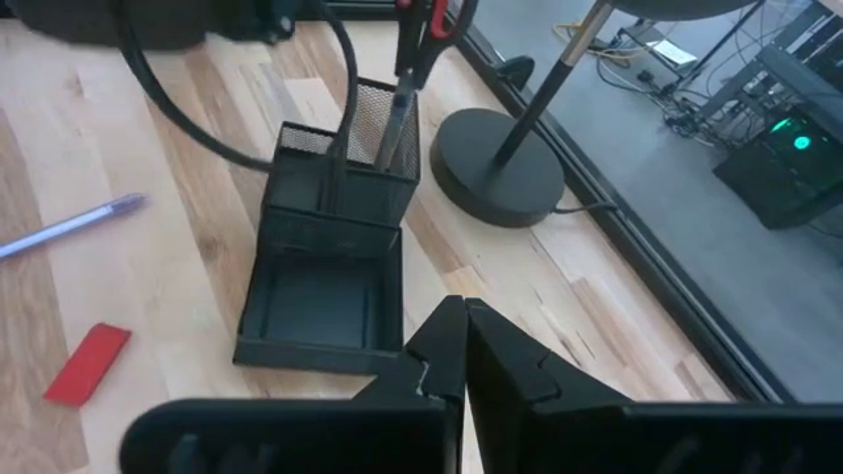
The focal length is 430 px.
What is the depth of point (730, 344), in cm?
43.5
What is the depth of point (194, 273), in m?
0.312
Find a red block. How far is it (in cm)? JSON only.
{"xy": [71, 389], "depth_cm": 24.7}
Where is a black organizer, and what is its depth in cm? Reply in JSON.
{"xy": [323, 311], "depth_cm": 32.7}
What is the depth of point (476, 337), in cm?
8.4
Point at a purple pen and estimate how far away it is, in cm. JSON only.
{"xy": [124, 204], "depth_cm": 31.9}
